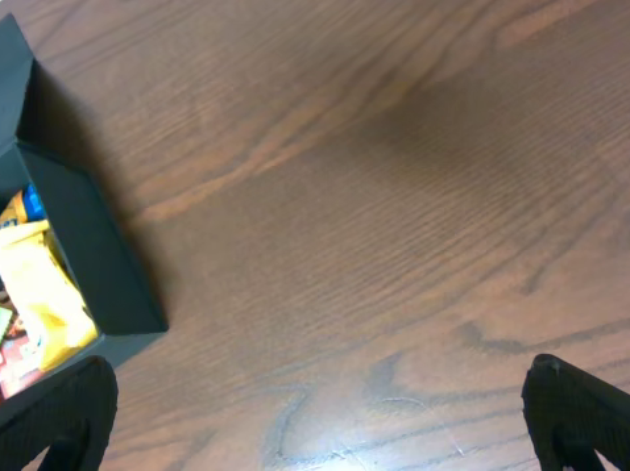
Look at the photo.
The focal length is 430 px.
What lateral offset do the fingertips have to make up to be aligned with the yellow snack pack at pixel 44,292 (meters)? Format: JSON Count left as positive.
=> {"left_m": 0.198}
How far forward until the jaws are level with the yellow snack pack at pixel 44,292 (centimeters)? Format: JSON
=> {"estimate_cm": 19.0}
